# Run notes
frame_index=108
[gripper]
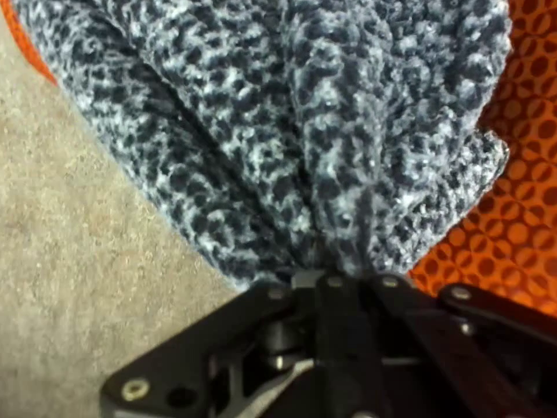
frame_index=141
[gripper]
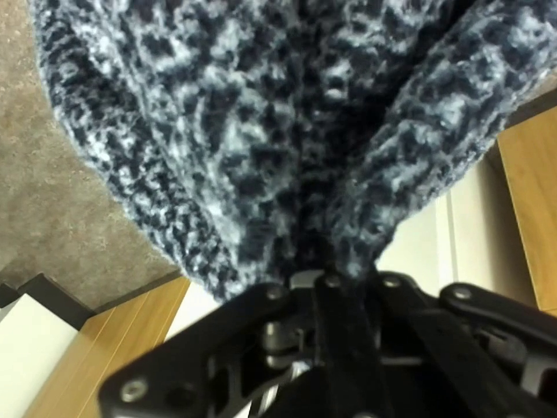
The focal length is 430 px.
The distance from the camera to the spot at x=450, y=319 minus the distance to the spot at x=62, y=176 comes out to -1.7m.
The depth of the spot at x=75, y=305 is 2.5m.
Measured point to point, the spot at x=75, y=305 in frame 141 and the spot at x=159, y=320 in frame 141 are 0.9m apart.
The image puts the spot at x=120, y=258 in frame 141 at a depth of 2.1m.
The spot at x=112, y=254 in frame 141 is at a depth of 2.1m.
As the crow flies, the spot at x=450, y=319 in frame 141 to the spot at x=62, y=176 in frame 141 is 2.0m.
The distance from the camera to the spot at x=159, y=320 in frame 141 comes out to 1.9m.
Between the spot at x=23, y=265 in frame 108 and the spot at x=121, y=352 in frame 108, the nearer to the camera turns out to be the spot at x=23, y=265 in frame 108.
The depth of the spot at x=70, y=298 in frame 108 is 1.5m.
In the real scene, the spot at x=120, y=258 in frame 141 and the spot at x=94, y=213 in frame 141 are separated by 0.3m, point to point.
